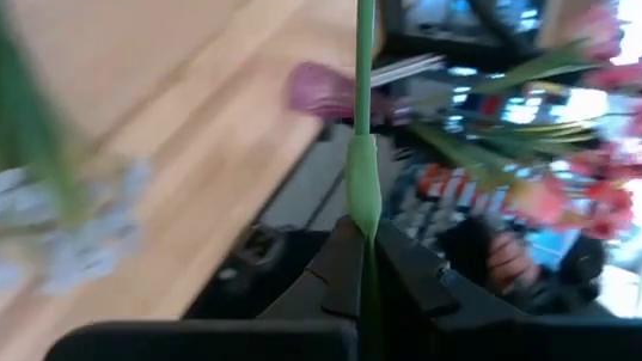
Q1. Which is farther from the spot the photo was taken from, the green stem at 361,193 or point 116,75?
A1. point 116,75

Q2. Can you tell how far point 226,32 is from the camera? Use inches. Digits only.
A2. 15.0

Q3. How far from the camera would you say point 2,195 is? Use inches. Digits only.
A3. 10.5

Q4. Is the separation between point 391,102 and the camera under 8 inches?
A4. No

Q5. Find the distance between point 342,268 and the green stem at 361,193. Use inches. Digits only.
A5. 1.2

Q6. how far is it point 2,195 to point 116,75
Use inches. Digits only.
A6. 4.5

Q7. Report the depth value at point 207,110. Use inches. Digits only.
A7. 15.5

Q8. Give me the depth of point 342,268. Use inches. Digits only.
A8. 2.9

